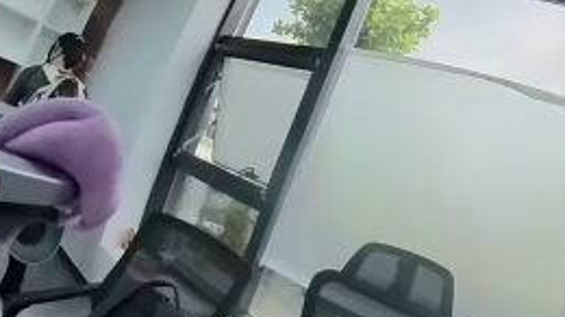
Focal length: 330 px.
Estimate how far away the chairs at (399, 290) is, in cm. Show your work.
Real size ≈ 44.2 cm
Endpoints: (313, 276), (452, 299)
Apparent size = √((452 - 313)² + (299 - 276)²) = 141 px
Depth = focal length × real size / apparent size = 330 × 44.2 / 141 = 103.4 cm
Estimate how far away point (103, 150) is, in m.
0.211
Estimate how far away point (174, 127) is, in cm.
210.6
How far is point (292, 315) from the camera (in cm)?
161.9
